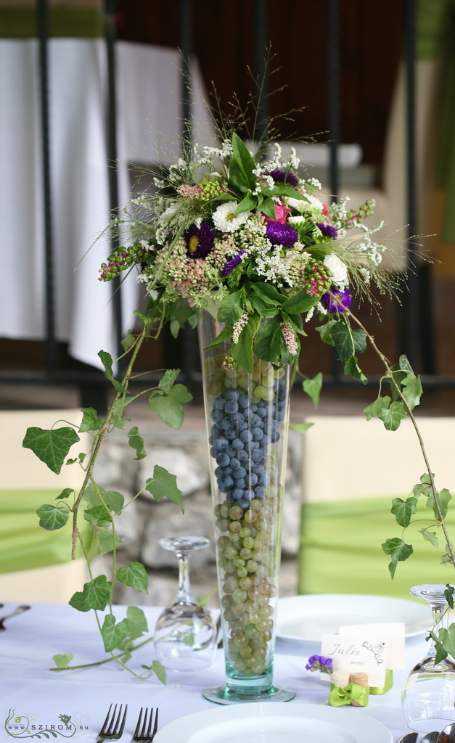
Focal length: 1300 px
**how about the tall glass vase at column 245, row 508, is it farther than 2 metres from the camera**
No.

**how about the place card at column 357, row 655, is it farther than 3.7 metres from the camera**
No.

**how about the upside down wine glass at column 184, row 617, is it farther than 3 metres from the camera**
No.

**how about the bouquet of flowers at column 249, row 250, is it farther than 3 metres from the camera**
No.

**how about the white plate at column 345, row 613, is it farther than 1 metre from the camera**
Yes.

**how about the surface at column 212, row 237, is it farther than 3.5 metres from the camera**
No.

